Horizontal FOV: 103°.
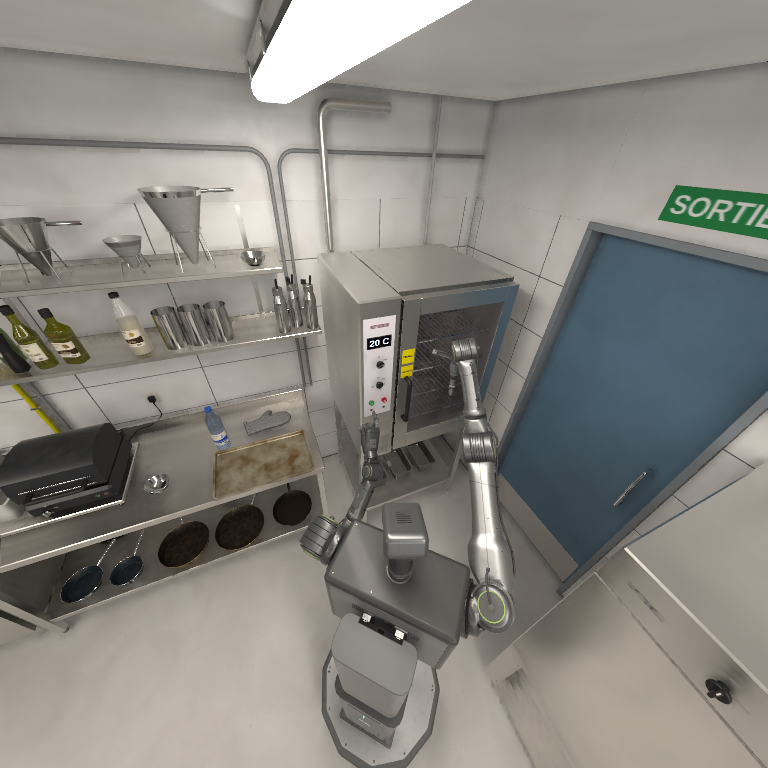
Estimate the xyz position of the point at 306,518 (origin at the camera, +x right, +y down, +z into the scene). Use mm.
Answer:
(-568, 985, 2209)

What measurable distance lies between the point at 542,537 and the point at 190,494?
231.6 centimetres

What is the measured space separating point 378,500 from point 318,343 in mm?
1274

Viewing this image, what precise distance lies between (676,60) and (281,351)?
6.795ft

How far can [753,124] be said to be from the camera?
888 millimetres

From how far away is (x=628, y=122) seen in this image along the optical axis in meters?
1.157

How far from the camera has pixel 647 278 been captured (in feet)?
4.144

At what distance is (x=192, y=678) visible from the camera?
65.72 inches

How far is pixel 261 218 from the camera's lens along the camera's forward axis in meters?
1.573

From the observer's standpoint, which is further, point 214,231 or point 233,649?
point 233,649

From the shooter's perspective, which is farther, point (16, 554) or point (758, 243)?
point (16, 554)

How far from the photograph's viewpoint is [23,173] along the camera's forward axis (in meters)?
1.184

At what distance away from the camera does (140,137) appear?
1.249 m

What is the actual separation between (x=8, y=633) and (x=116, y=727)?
2.521 feet

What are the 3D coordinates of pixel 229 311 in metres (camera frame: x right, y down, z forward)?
(-0.910, -0.427, 1.777)

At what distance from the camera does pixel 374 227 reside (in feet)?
5.974

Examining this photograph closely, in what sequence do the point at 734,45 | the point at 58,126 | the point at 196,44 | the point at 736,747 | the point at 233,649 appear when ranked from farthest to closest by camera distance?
the point at 233,649 > the point at 58,126 > the point at 196,44 > the point at 734,45 > the point at 736,747

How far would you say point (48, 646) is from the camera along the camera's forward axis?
1754 mm

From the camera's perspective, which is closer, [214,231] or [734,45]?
[734,45]

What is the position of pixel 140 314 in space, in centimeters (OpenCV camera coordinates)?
(-130.1, -37.1, 161.1)

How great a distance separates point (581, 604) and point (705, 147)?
1517 millimetres

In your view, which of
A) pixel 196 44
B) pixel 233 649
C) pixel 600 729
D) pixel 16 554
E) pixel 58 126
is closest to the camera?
pixel 196 44

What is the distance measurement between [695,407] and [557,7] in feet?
4.522
